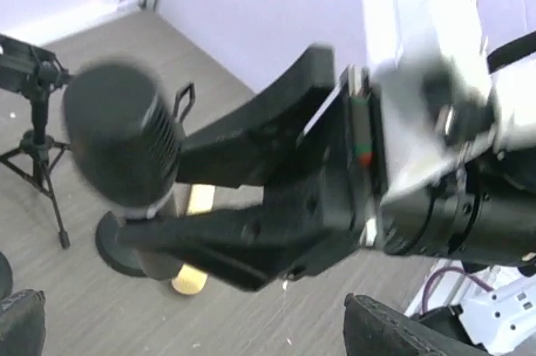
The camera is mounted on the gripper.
Left or right: where is the shock mount at (x=21, y=73) relative to the jaws?
Answer:
left
How far forward along the gripper's pointing direction does the shock mount at (x=21, y=73) sit relative to the gripper's fingertips (cm)?
Answer:
28.3
